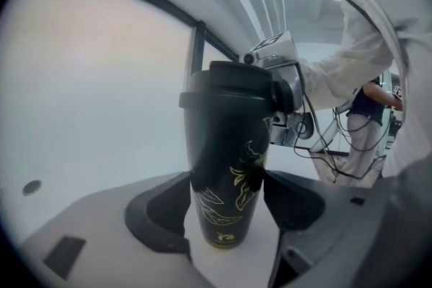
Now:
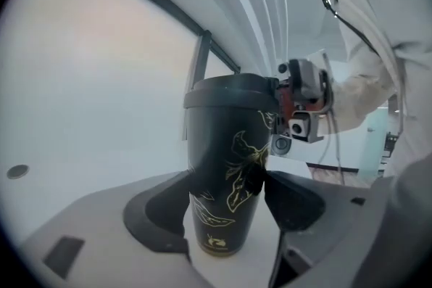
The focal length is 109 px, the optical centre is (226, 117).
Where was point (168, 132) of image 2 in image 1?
[171, 127]
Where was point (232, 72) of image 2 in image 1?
[230, 61]
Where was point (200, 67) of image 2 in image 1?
[197, 57]
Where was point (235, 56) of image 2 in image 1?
[232, 44]
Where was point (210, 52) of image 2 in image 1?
[206, 42]
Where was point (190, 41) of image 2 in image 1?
[185, 34]
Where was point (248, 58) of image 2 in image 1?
[245, 45]
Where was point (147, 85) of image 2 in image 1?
[145, 84]
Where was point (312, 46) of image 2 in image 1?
[311, 29]
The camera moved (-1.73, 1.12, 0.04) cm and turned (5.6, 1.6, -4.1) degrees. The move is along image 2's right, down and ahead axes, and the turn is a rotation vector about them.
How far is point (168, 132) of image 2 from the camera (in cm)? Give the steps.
In image 1: (171, 127)
Lens distortion: too large to triangulate
Depth by eye ≈ 85.6 cm
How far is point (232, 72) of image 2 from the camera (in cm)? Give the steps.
In image 1: (230, 61)
Lens distortion: small
With the camera's turn undone = (230, 61) rotated by (-5.6, -1.6, 4.1) degrees = (230, 74)
Parallax in x = 230 - 232 = -2 px, too small to triangulate
Depth by eye ≈ 173.5 cm
